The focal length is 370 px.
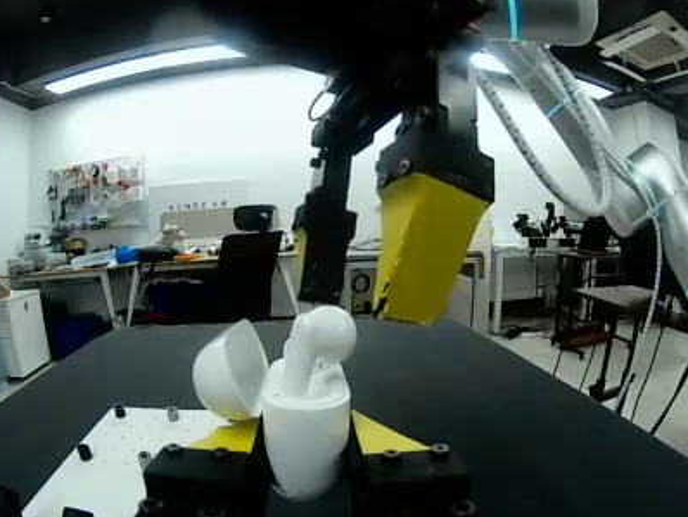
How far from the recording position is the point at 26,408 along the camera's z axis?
0.908 feet

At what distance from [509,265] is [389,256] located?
3.52m

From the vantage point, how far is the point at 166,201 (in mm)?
2932

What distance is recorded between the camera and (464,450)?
0.868 ft

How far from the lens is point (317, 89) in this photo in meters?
3.09

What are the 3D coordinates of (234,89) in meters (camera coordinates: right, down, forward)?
(-0.972, -1.571, 2.986)

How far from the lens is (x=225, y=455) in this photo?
0.08 meters

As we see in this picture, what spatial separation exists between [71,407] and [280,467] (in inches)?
14.58

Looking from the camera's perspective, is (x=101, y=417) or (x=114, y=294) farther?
(x=114, y=294)

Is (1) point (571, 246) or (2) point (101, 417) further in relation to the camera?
(1) point (571, 246)

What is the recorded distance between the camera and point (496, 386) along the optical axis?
0.38m

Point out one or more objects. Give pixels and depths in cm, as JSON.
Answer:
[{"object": "white earbud case", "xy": [305, 433], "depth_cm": 9.5}]

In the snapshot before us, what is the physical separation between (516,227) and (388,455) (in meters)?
3.20

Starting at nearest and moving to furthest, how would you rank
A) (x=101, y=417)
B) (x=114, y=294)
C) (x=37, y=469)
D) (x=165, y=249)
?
(x=37, y=469) < (x=101, y=417) < (x=165, y=249) < (x=114, y=294)

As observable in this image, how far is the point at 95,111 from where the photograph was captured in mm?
2797

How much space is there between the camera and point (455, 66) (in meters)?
0.10

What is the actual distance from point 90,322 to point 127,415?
2.69 metres

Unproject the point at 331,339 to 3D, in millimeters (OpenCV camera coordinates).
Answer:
(-3, 20, 90)
